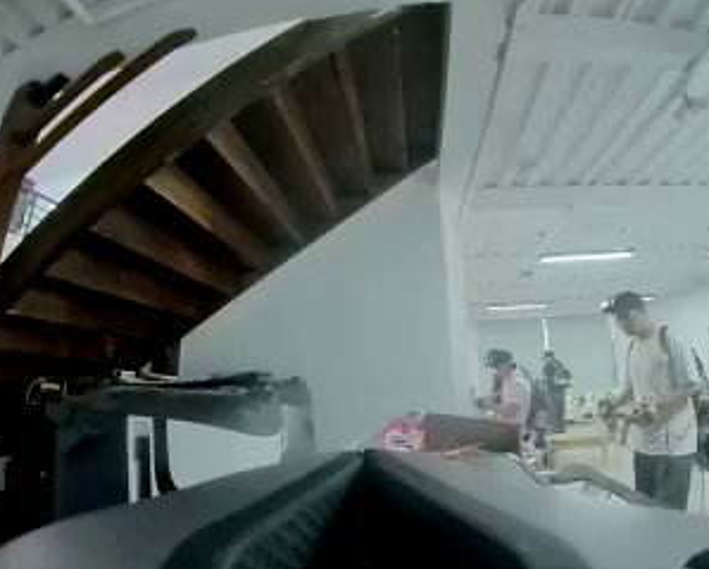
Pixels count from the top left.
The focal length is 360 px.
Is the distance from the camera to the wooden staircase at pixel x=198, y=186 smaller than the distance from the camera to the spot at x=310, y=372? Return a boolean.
True
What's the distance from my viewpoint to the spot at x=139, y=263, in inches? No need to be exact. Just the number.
69
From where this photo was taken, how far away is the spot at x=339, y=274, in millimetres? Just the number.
2364
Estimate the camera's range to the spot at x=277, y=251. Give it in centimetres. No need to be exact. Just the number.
240
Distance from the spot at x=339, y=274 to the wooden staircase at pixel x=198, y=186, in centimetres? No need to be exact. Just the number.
109
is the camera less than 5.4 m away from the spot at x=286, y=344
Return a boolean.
True
